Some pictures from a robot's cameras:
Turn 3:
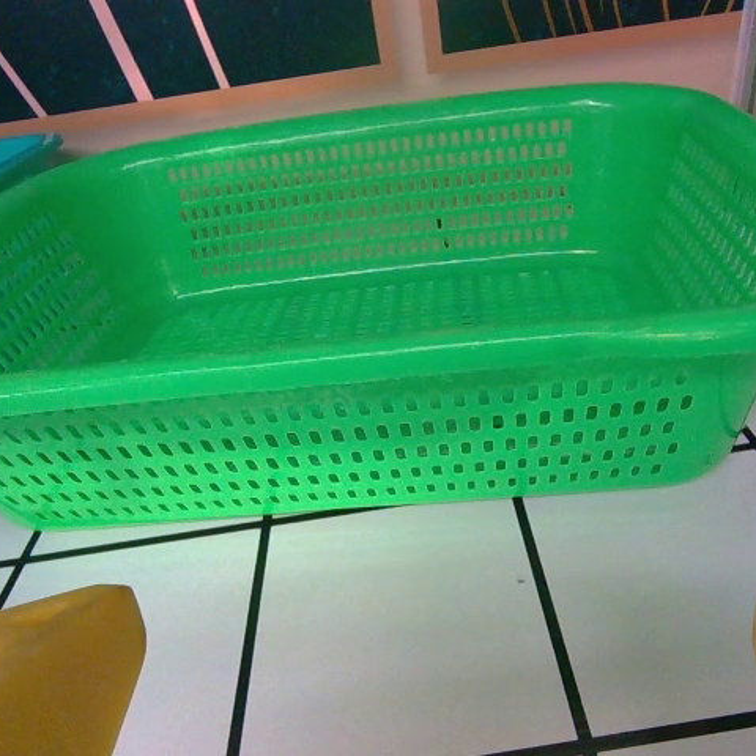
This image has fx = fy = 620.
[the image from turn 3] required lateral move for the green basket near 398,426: Left
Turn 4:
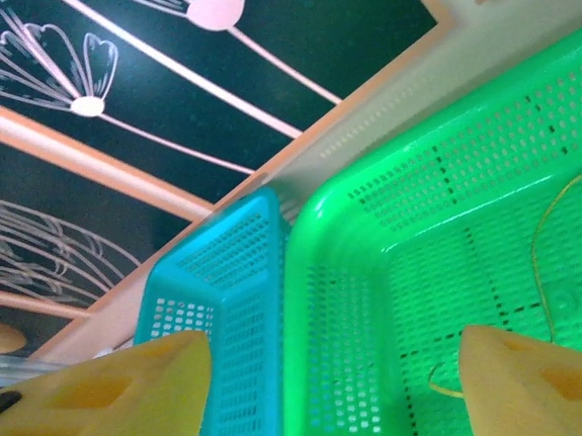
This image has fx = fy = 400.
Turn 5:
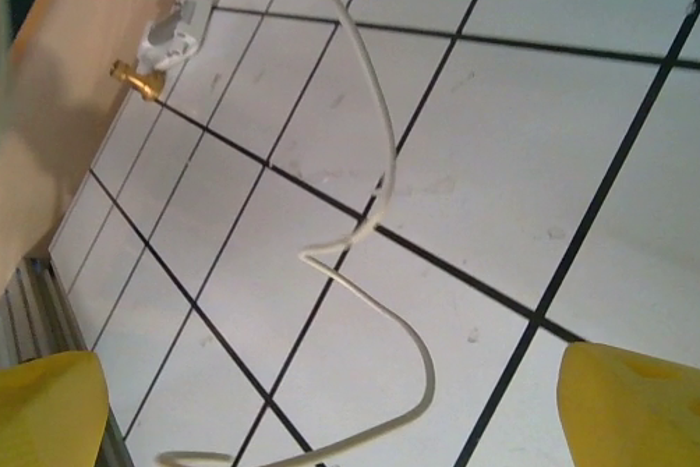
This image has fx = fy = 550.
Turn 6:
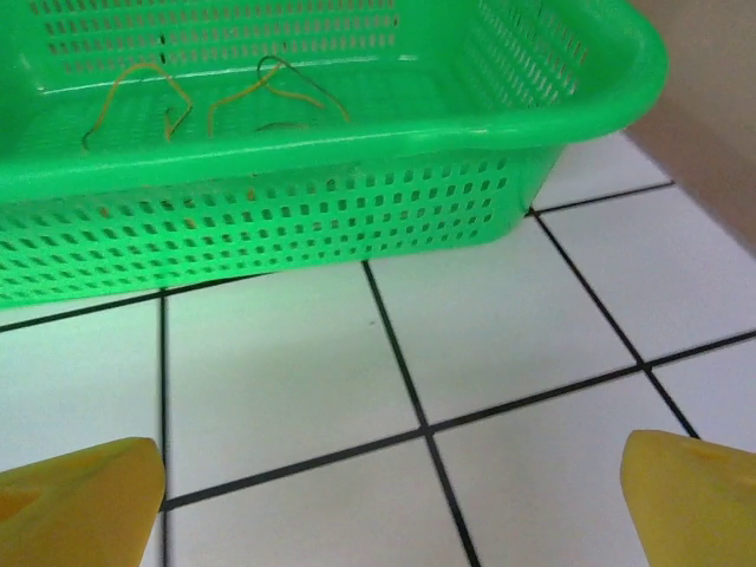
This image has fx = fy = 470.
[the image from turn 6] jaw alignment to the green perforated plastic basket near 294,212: Left: 3.4 centimetres, up: 1.8 centimetres
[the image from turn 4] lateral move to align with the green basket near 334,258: Right: 0.7 centimetres
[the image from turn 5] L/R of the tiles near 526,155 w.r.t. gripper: Right
